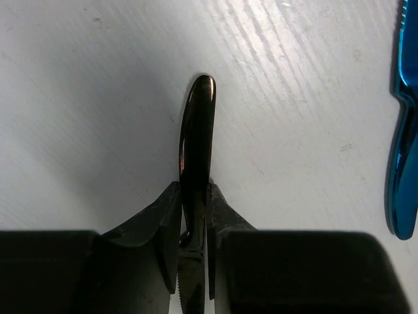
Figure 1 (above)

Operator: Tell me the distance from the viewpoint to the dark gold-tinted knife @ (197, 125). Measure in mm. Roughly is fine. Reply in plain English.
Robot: From the viewpoint of this photo, the dark gold-tinted knife @ (197, 125) is 130 millimetres away.
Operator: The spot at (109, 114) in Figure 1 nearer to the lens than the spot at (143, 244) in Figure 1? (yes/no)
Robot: No
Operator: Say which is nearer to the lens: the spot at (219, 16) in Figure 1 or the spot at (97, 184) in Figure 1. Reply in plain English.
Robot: The nearer to the camera, of the spot at (219, 16) in Figure 1 and the spot at (97, 184) in Figure 1, is the spot at (219, 16) in Figure 1.
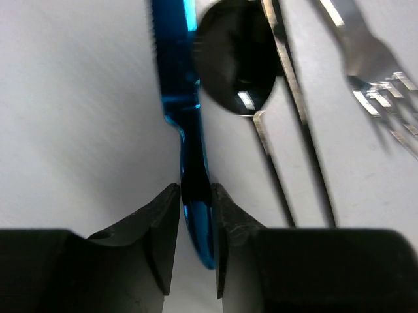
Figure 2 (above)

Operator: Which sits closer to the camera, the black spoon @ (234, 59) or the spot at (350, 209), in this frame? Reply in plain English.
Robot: Looking at the black spoon @ (234, 59) and the spot at (350, 209), the camera sits closer to the black spoon @ (234, 59).
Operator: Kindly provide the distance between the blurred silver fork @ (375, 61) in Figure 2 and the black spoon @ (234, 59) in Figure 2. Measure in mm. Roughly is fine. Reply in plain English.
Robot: From the blurred silver fork @ (375, 61) in Figure 2 to the black spoon @ (234, 59) in Figure 2 it is 71 millimetres.
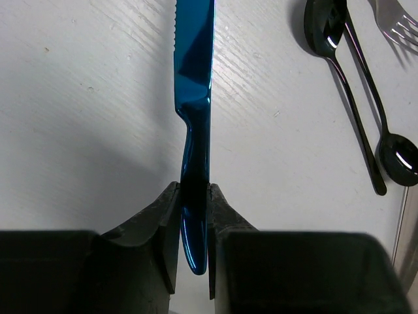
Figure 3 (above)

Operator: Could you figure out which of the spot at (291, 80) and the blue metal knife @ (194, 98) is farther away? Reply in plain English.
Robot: Of the spot at (291, 80) and the blue metal knife @ (194, 98), the more distant from the viewpoint is the spot at (291, 80).
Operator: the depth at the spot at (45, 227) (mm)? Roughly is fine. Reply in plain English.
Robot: In camera coordinates, the spot at (45, 227) has a depth of 193 millimetres.
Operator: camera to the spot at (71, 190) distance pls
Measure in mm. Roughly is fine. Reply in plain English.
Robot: From the lens, the spot at (71, 190) is about 190 millimetres away.
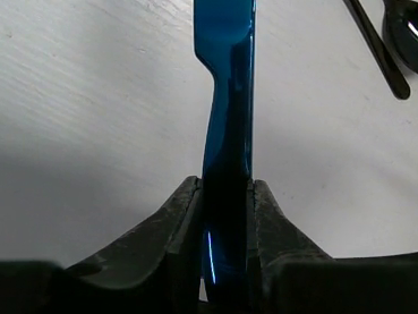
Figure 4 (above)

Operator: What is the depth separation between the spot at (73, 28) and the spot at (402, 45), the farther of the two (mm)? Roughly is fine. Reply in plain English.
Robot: The difference in camera distance, the spot at (402, 45) minus the spot at (73, 28), is 54 millimetres.
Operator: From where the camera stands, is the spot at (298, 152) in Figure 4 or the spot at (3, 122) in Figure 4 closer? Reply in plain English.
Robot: Of the spot at (298, 152) in Figure 4 and the spot at (3, 122) in Figure 4, nearest the camera position is the spot at (3, 122) in Figure 4.
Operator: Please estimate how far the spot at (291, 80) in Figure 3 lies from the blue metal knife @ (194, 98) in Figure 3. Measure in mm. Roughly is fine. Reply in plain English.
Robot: Measured point to point, the spot at (291, 80) in Figure 3 and the blue metal knife @ (194, 98) in Figure 3 are 109 millimetres apart.
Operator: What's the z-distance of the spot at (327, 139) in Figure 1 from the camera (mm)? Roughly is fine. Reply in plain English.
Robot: The camera sees the spot at (327, 139) in Figure 1 at a depth of 142 millimetres.
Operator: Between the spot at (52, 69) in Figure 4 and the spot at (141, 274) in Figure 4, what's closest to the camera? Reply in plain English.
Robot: Of the spot at (52, 69) in Figure 4 and the spot at (141, 274) in Figure 4, nearest the camera position is the spot at (141, 274) in Figure 4.
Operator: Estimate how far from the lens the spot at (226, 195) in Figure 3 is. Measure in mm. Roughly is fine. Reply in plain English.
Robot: Relative to the camera, the spot at (226, 195) in Figure 3 sits at a depth of 221 millimetres.
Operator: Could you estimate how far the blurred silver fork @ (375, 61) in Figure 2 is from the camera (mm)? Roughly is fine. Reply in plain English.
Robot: From where the picture was taken, the blurred silver fork @ (375, 61) in Figure 2 is about 124 millimetres away.
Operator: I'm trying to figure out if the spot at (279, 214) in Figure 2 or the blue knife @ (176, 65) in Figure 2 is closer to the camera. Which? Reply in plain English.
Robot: Depth-wise, of the spot at (279, 214) in Figure 2 and the blue knife @ (176, 65) in Figure 2, the nearer is the blue knife @ (176, 65) in Figure 2.
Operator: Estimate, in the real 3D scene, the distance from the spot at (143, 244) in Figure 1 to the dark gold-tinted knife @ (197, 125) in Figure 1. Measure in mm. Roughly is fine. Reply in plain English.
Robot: The direct distance between the spot at (143, 244) in Figure 1 and the dark gold-tinted knife @ (197, 125) in Figure 1 works out to 81 millimetres.
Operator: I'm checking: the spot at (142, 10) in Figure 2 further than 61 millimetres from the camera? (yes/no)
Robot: Yes
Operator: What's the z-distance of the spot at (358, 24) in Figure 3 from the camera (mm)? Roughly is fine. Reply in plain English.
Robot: Measured from the camera, the spot at (358, 24) in Figure 3 is 207 millimetres away.
